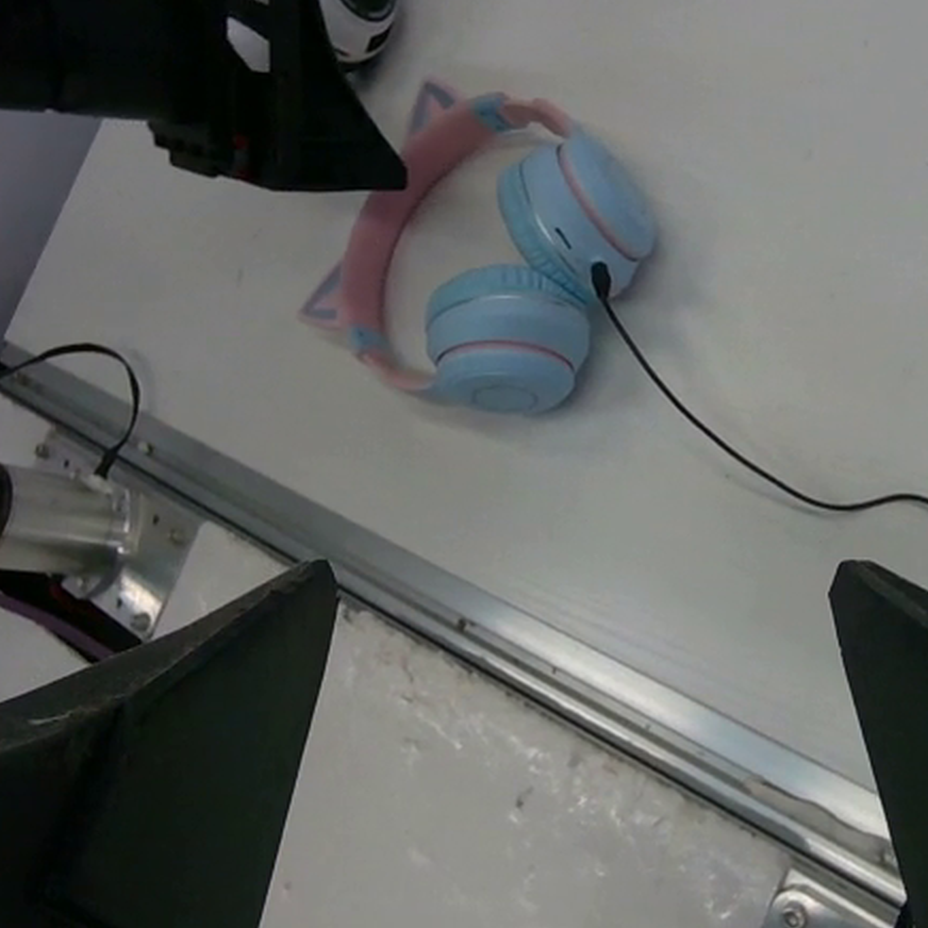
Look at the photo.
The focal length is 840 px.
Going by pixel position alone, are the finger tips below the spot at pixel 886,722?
no
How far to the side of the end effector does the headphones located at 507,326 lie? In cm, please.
left 3cm
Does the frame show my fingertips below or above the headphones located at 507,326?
below
